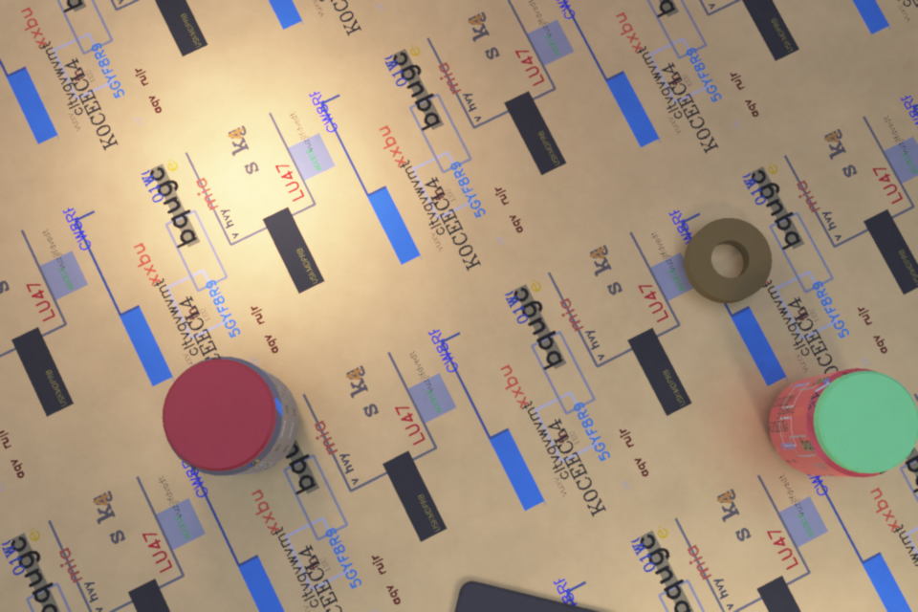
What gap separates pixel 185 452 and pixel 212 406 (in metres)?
0.04

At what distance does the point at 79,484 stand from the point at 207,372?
0.21 metres

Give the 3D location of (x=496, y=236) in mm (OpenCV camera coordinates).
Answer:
(32, -59, 1023)

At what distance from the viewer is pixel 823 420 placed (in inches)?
34.83

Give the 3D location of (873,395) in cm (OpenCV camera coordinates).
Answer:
(30.6, 6.6, 88.8)

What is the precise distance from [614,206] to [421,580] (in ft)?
1.16

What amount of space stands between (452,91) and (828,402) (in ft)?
1.33

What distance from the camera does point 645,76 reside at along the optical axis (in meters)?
1.04

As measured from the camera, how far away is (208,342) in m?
1.00

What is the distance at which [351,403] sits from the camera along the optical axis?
100.1 centimetres

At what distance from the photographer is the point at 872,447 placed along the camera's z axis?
88.3 centimetres

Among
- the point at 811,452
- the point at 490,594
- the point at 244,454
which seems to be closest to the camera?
the point at 244,454

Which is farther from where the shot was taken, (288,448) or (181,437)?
(288,448)

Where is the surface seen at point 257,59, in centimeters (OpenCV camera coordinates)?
(-17.3, -21.2, 103.6)

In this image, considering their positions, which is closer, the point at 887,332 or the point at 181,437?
the point at 181,437

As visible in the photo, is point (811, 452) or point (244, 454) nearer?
point (244, 454)

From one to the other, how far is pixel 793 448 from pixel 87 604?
58.0 centimetres

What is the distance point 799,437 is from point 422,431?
30.2 cm

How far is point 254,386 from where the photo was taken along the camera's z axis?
857 mm

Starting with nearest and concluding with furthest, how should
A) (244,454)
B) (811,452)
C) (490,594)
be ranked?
(244,454), (811,452), (490,594)

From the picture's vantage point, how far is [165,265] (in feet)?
3.32

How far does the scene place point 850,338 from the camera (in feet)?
3.35

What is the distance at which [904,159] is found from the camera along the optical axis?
1042mm
